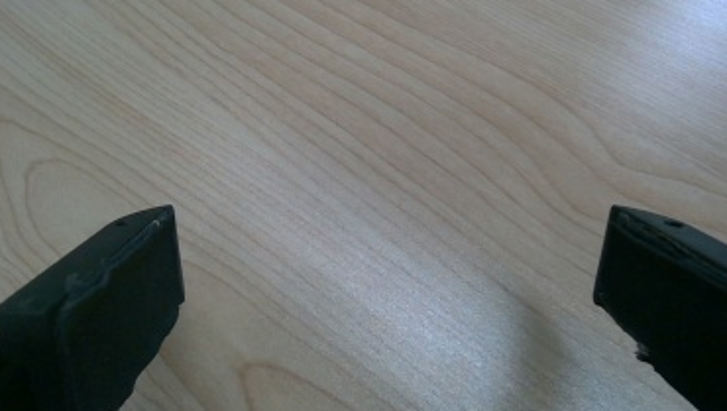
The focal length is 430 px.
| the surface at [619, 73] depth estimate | 0.16 meters |
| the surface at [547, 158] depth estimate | 0.14 meters |
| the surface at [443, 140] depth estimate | 0.14 meters |
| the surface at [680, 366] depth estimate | 0.07 meters |
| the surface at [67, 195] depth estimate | 0.13 meters |
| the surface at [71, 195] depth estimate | 0.13 meters |
